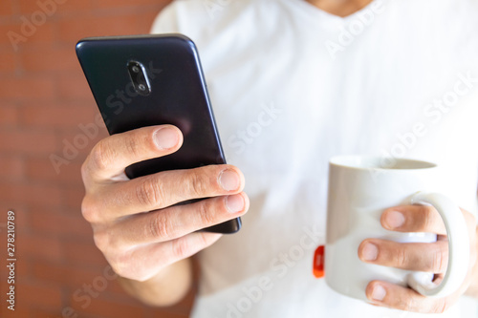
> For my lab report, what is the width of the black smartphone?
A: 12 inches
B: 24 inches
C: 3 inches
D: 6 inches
C
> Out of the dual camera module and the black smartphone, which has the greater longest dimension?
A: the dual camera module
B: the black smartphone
B
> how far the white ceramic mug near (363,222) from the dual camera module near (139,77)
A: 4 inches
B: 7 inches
B
